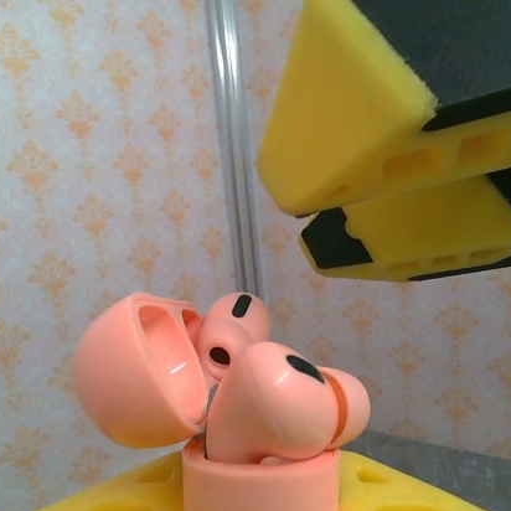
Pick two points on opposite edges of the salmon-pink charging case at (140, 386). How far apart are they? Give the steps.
Physical size ≈ 2.5 cm
Endpoints: (140, 293), (140, 447)
Size in pixels = 447 − 293 = 154 px
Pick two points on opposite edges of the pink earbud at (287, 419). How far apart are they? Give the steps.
Physical size ≈ 1.5 cm
Endpoints: (287, 349), (287, 459)
Size in pixels = 459 − 349 = 110 px
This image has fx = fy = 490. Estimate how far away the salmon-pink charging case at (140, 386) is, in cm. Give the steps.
Depth = focal length × physical size ÷ size in pixels = 490 × 2.5 ÷ 154 = 8.0 cm
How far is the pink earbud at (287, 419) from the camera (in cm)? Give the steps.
Depth = focal length × physical size ÷ size in pixels = 490 × 1.5 ÷ 110 = 6.7 cm
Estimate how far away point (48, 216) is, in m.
0.567
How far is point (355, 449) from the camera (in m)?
0.664
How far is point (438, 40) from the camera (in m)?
0.073
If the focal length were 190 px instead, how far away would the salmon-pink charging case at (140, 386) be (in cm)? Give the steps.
Depth = focal length × physical size ÷ size in pixels = 190 × 2.5 ÷ 154 = 3.1 cm
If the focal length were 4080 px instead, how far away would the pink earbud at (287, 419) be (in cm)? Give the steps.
Depth = focal length × physical size ÷ size in pixels = 4080 × 1.5 ÷ 110 = 55.6 cm
